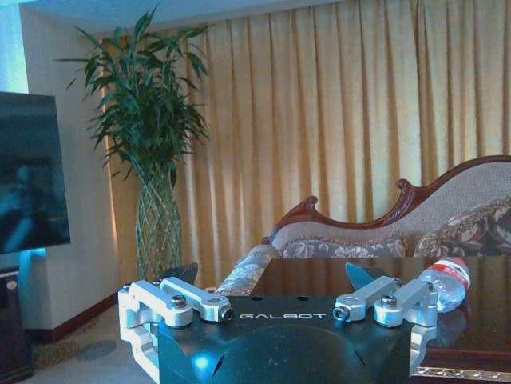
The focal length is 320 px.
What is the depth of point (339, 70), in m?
2.470
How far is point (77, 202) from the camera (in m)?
2.485
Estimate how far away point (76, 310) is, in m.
2.385
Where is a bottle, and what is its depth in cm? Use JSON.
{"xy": [449, 274], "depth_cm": 54.8}
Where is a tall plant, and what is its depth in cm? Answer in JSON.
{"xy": [149, 119], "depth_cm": 196.2}
